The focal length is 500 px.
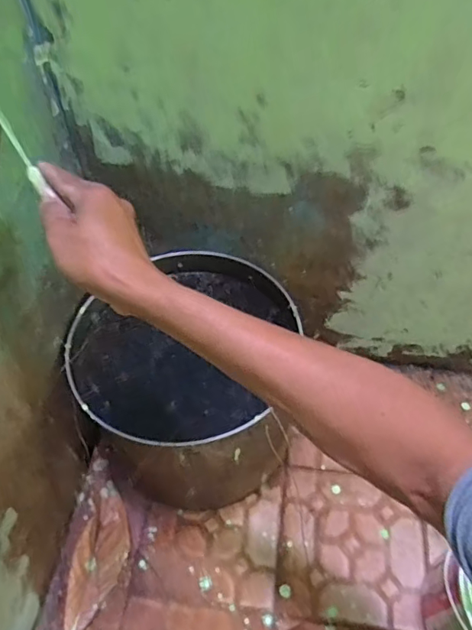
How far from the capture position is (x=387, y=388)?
1.013 ft

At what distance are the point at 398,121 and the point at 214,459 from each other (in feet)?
1.41

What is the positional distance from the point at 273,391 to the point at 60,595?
0.55 meters

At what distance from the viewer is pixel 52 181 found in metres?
0.38

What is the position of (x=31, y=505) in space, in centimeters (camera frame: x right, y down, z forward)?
(-25.0, 23.3, 60.6)

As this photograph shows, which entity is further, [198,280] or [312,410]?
[198,280]

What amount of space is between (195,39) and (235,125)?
97mm

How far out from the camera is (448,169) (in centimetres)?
55.5

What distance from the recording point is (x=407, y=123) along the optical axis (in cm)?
51.7

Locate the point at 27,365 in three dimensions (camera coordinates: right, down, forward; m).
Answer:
(-0.235, 0.056, 0.556)

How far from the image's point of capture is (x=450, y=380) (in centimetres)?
84.8

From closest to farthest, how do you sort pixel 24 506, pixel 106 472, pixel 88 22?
1. pixel 88 22
2. pixel 24 506
3. pixel 106 472

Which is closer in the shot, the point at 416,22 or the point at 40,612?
the point at 416,22

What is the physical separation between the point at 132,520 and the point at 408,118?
2.115 feet

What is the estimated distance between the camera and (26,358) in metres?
0.55

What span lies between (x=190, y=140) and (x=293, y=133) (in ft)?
0.40

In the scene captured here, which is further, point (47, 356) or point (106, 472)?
point (106, 472)

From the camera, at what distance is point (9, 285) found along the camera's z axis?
19.95 inches

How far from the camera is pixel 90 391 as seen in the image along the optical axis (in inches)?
24.74

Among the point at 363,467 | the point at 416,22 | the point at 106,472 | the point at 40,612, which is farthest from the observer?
the point at 106,472

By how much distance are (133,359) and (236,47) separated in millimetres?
390

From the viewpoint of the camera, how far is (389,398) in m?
0.30

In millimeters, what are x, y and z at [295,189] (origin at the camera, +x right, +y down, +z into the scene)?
(72, -154, 606)
